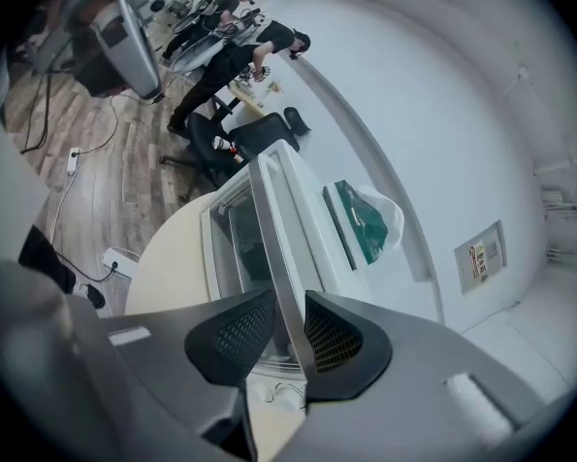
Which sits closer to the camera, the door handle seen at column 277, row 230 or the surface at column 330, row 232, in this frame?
the door handle seen at column 277, row 230
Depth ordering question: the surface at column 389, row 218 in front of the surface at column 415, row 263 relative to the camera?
yep
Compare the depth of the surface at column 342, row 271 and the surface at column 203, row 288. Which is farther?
the surface at column 203, row 288
